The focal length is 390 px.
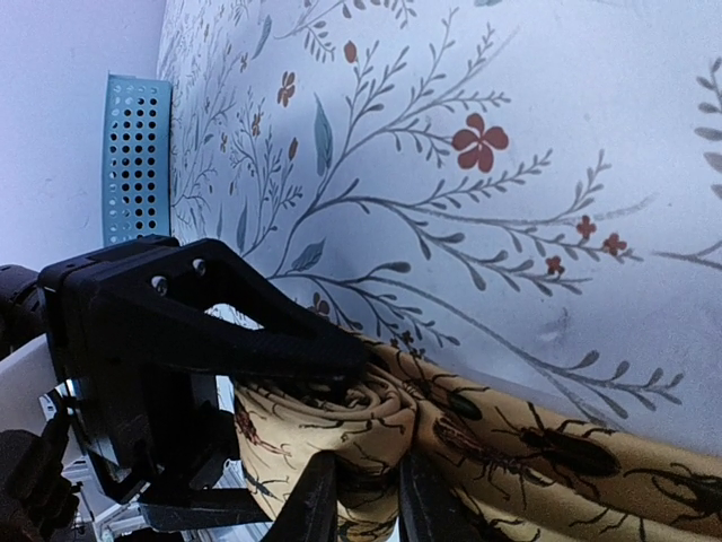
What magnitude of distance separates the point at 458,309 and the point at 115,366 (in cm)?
10.3

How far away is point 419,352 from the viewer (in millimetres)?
103

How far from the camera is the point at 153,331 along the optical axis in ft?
0.297

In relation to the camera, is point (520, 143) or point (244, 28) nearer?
point (520, 143)

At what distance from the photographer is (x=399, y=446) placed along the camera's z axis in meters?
0.087

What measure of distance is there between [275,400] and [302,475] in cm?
2.4

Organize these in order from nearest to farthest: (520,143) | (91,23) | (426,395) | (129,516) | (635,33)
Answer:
(635,33) < (520,143) < (426,395) < (91,23) < (129,516)

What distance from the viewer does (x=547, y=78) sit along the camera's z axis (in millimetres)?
64

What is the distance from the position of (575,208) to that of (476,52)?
1.68 inches

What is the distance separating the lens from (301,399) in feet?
0.316

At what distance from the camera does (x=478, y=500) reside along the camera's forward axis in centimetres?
7.5

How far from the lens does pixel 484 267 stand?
8.3 cm

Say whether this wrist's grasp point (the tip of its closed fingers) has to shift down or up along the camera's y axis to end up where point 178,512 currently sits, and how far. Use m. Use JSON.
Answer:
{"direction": "down", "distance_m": 0.037}

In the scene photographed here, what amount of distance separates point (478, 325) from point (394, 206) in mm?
40

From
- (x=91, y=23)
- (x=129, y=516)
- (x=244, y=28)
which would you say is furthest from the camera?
(x=129, y=516)

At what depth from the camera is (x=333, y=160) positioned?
0.127m

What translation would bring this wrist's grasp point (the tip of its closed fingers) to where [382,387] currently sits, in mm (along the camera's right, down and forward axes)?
(4, -21, 4)

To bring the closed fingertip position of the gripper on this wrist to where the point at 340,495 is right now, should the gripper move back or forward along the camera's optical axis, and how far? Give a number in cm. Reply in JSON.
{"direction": "back", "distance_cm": 2.3}

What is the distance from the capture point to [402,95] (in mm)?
98

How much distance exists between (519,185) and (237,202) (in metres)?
0.173

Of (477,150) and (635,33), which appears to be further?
(477,150)

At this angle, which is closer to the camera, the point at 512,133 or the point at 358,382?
the point at 512,133

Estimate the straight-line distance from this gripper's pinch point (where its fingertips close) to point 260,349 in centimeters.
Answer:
4.2

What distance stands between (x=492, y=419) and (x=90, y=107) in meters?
0.784

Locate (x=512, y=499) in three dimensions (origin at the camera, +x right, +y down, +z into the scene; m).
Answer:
(0.033, 0.050, 0.069)

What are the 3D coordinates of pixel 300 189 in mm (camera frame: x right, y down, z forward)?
(-24, -31, 147)

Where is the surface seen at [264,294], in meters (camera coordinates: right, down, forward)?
(-0.032, 0.008, 0.121)
